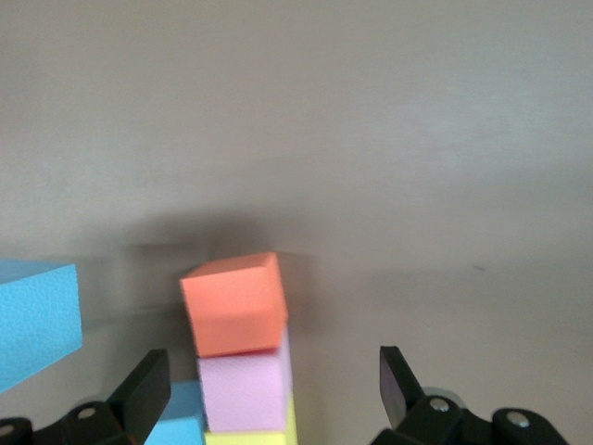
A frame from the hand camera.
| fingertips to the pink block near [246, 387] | left by 3 cm, down by 7 cm, forward by 9 cm |
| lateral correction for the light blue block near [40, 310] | left |
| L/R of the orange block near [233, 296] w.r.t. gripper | left |
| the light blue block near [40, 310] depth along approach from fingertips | 8 cm |
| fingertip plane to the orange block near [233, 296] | 9 cm |
